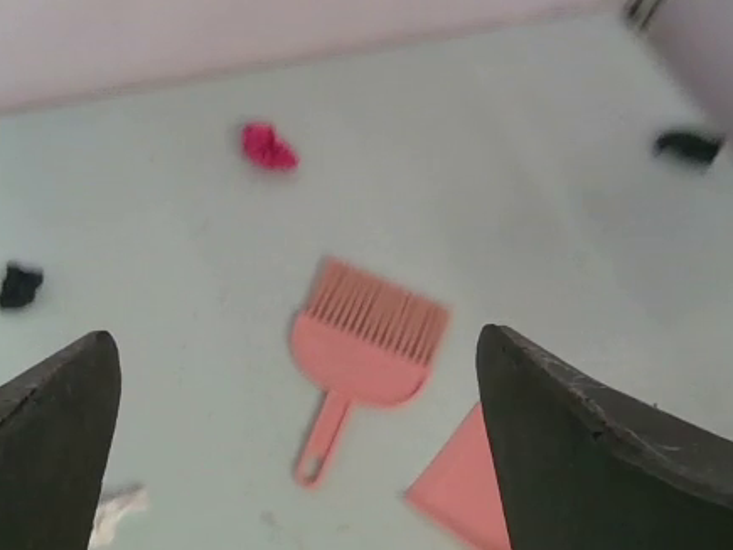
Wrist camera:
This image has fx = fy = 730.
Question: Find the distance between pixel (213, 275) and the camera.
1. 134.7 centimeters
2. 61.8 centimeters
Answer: 2

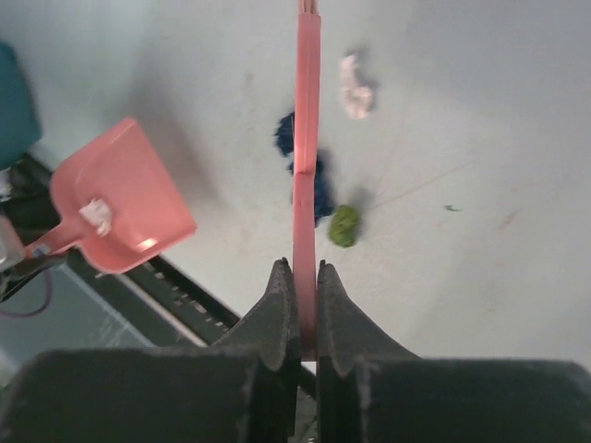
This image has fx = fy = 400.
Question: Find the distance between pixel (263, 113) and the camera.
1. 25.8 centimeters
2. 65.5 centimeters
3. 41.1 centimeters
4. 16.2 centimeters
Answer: 3

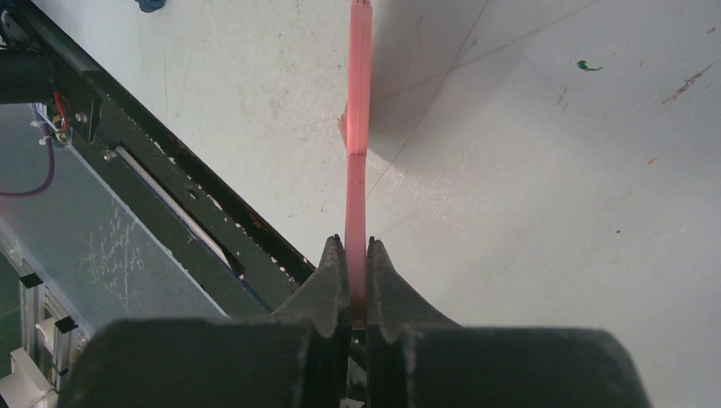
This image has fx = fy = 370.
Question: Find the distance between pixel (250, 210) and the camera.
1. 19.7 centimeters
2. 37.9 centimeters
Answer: 2

